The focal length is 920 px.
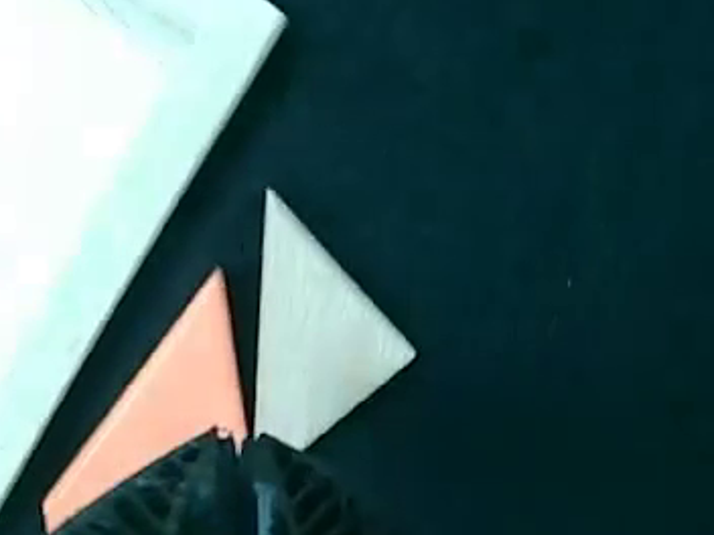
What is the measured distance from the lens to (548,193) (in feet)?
0.51

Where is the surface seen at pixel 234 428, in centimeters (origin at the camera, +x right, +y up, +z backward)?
(-2.0, -2.6, -14.6)

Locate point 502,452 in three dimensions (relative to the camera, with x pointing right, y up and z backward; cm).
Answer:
(2.5, -3.3, -16.2)

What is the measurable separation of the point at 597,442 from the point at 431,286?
41 millimetres

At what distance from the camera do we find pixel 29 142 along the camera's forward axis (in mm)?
145

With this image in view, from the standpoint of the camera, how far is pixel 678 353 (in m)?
0.16

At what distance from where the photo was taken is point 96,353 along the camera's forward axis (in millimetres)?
151

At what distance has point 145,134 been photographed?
0.479 feet

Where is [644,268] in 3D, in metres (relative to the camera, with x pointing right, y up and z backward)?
(0.048, 0.000, -0.160)

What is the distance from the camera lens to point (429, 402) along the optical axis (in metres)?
0.16

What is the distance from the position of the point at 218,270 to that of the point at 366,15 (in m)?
0.05

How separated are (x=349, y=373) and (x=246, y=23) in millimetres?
58

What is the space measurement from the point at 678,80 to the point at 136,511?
0.359 ft

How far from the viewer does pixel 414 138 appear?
6.00 inches

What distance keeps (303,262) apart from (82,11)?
51mm

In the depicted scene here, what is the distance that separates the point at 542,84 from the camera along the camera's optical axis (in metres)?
0.15

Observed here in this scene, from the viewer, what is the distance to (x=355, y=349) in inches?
5.96

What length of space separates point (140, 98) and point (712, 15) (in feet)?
0.30
